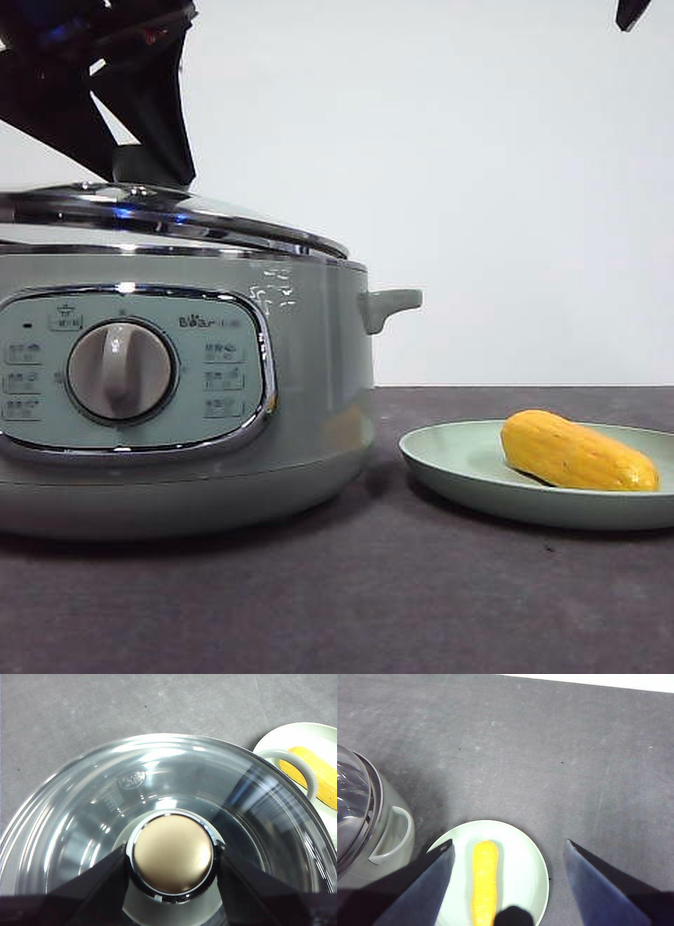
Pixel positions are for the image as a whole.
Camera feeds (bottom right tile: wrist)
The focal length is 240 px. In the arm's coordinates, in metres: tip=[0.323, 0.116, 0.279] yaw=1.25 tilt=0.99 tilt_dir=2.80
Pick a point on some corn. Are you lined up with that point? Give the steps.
Corn: pixel (485, 881)
Going straight down, the gripper lands at: (503, 919)
Gap right in the picture ~ -0.027 m
Gap up in the picture ~ 0.043 m
Picture right, in the arm's axes = (cos(yaw), sin(yaw)) = (cos(1.25), sin(1.25)) = (0.315, 0.949)
Picture up, in the arm's axes = (-sin(yaw), cos(yaw)) = (-0.949, 0.315)
Move = gap right * picture right + gap up * picture up = -0.027 * (0.315, 0.949) + 0.043 * (-0.949, 0.315) = (-0.049, -0.012) m
Goal = tip + move = (0.323, 0.116) + (-0.049, -0.012) = (0.274, 0.104) m
Length of the move = sqrt((-0.049)**2 + (-0.012)**2) = 0.050 m
Lined up (within 0.02 m)? 0.050 >= 0.02, so no
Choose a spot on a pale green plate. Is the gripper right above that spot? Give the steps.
Pale green plate: pixel (529, 868)
Going straight down, the gripper lands at: (503, 919)
Gap right in the picture ~ 0.040 m
Gap up in the picture ~ 0.073 m
Picture right, in the arm's axes = (cos(yaw), sin(yaw)) = (cos(1.25), sin(1.25)) = (0.315, 0.949)
Picture up, in the arm's axes = (-sin(yaw), cos(yaw)) = (-0.949, 0.315)
Move = gap right * picture right + gap up * picture up = 0.040 * (0.315, 0.949) + 0.073 * (-0.949, 0.315) = (-0.057, 0.061) m
Goal = tip + move = (0.323, 0.116) + (-0.057, 0.061) = (0.266, 0.177) m
Length of the move = sqrt((-0.057)**2 + 0.061**2) = 0.083 m
Lined up (within 0.02 m)? 0.083 >= 0.02, so no
